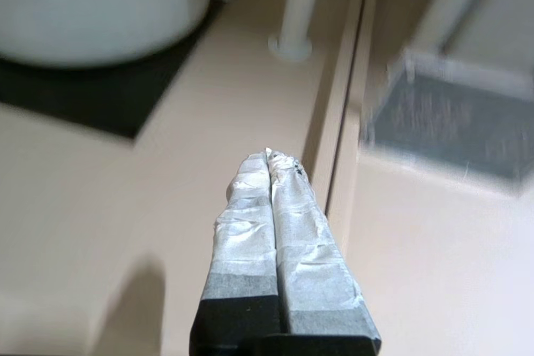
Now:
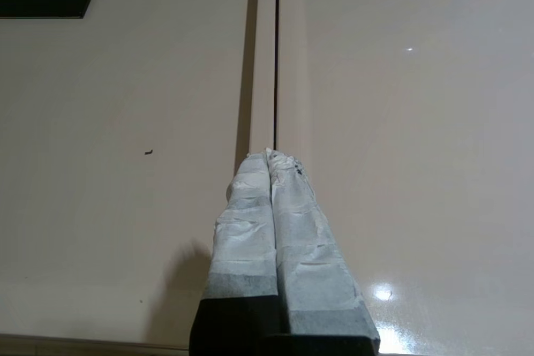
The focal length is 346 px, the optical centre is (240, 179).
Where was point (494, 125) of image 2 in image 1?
out of view
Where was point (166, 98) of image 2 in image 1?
[188, 275]
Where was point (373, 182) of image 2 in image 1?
out of view
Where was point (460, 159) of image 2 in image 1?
out of view
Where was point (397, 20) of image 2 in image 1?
[442, 243]
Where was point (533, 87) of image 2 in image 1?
out of view
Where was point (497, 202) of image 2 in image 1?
out of view
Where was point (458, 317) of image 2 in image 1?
out of view
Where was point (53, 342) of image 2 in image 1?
out of view
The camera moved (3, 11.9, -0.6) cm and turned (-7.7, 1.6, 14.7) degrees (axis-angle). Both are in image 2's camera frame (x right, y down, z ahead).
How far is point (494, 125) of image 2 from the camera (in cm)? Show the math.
Same point in image 1: out of view, so can't triangulate
Depth by eye: about 26.6 cm
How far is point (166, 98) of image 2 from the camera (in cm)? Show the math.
Same point in image 1: (188, 275)
Lens distortion: small
With the camera's turn undone = (188, 275) rotated by (7.7, -1.6, -14.7) degrees = (199, 238)
Disparity in y = 238 - 98 = 140 px
Pixels from centre = 238 - 179 = 59 px
Depth = (focal length * move down - pixels from centre * move ahead) / disparity = (346 * 11.9 - 59 * (-0.6)) / 140 = (4117.4 - (-35.4)) / 140 = 4152.8 / 140 = 29.7 cm
